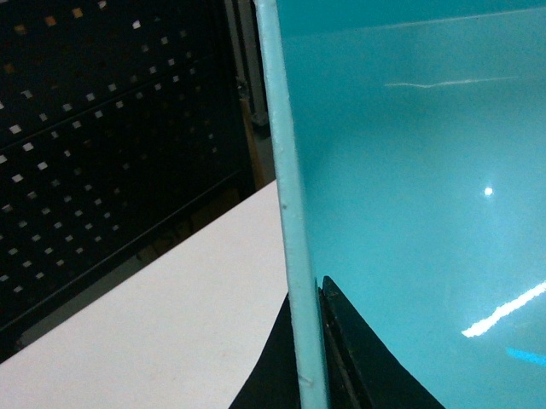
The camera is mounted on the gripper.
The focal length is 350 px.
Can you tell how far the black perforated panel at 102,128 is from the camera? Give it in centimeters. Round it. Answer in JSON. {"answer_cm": 59}
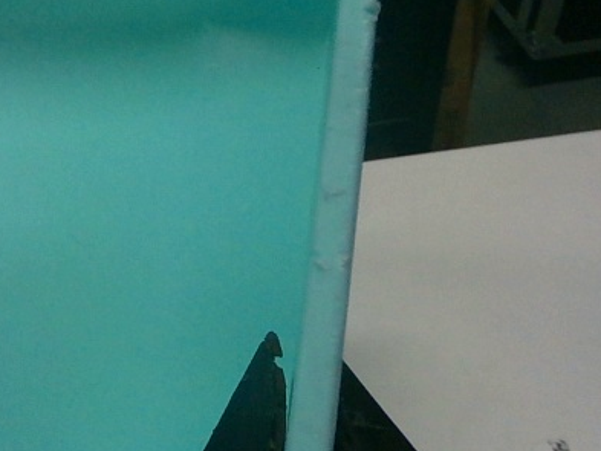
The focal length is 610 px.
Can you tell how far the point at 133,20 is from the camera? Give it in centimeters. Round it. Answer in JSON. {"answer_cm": 17}
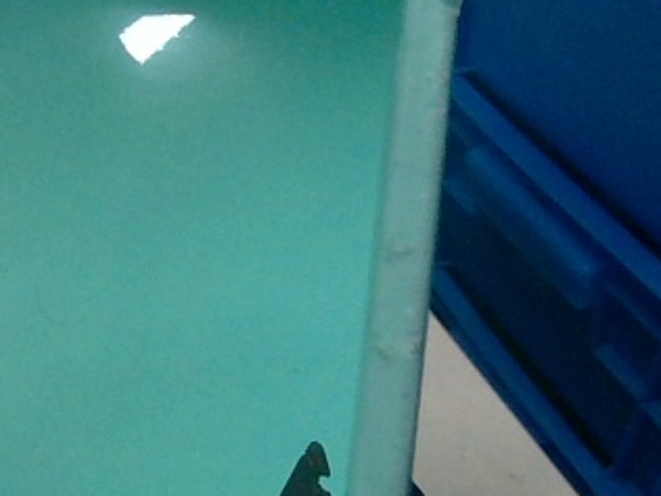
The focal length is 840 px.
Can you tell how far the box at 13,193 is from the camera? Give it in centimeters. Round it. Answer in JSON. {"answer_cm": 17}
